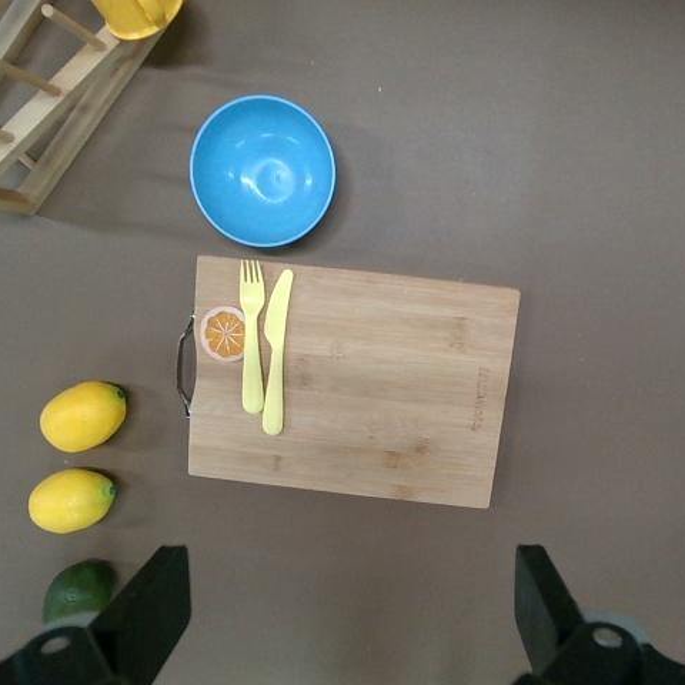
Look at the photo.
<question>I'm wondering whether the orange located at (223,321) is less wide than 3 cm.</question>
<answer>nope</answer>
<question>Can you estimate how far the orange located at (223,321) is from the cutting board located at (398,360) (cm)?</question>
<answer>Looks like 18.4 cm.</answer>
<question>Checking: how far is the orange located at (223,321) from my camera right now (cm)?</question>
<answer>56.6 cm from the camera.</answer>
